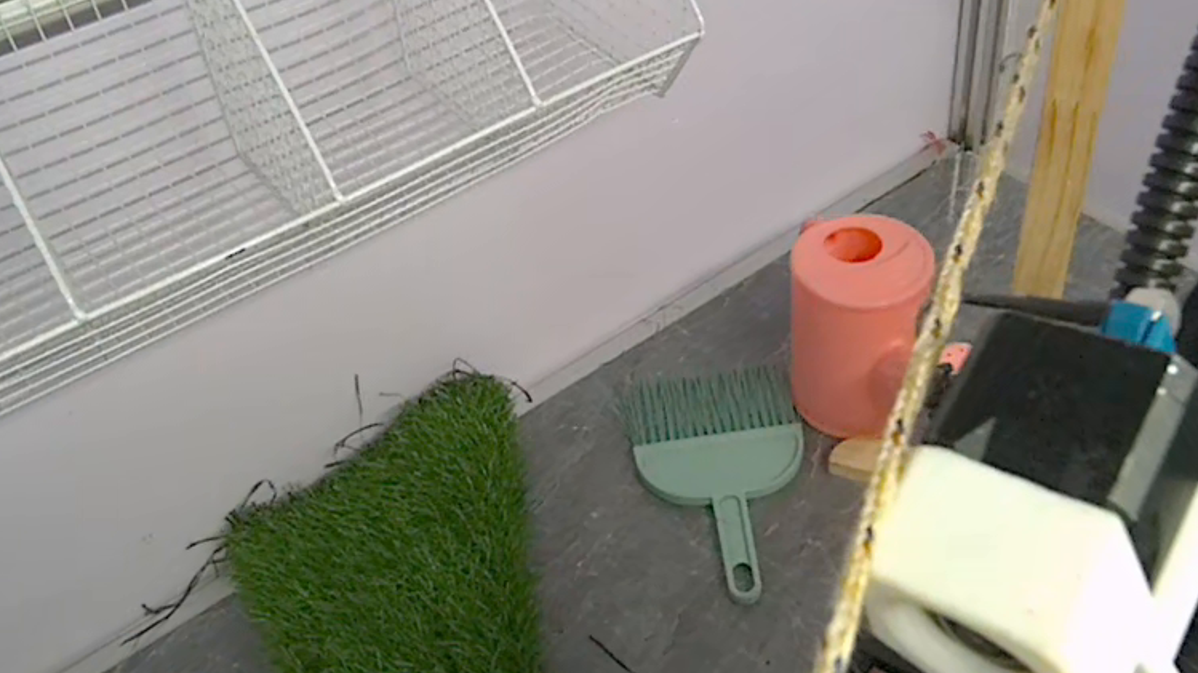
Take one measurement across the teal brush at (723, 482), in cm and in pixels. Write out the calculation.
Physical size ≈ 9.7 cm
Edges: (668, 500), (803, 458)
Size in the image = √((803 - 668)² + (500 - 458)²) = 141 px
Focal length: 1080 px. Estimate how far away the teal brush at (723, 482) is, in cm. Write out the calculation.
Depth = focal length × physical size / size in the image = 1080 × 9.7 / 141 = 74.3 cm
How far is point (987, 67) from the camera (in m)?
0.954
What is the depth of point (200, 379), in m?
0.668
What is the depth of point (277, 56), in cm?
60.1
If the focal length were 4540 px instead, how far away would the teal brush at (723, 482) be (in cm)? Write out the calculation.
Depth = focal length × physical size / size in the image = 4540 × 9.7 / 141 = 312.3 cm
